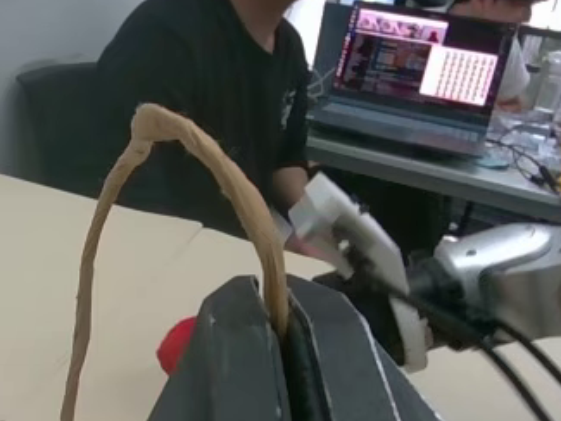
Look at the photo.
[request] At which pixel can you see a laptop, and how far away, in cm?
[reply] <422, 69>, 141.8cm
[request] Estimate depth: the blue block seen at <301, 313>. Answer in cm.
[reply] not in the image
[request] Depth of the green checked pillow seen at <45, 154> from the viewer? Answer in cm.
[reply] green checked pillow not found
